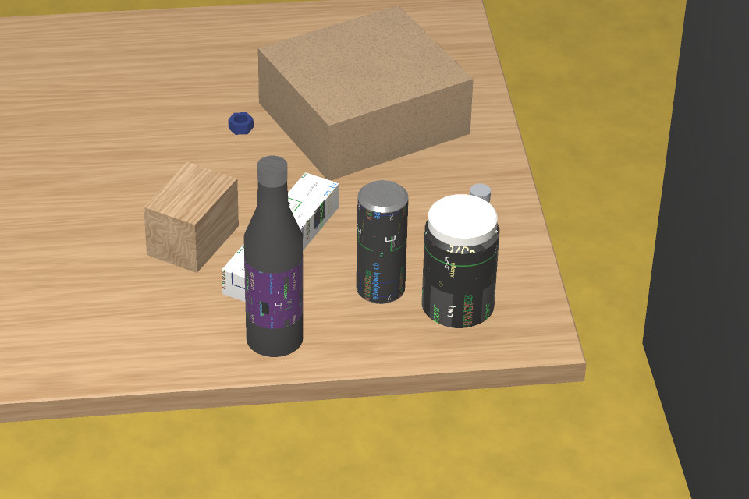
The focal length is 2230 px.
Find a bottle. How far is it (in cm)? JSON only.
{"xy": [273, 267], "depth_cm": 225.0}
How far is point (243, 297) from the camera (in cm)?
239.1
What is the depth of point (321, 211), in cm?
247.5
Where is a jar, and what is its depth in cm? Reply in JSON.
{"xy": [460, 261], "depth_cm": 230.2}
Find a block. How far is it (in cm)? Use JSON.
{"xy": [191, 217], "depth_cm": 239.7}
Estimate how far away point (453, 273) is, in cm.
231.3
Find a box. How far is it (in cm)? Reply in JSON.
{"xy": [364, 92], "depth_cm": 255.5}
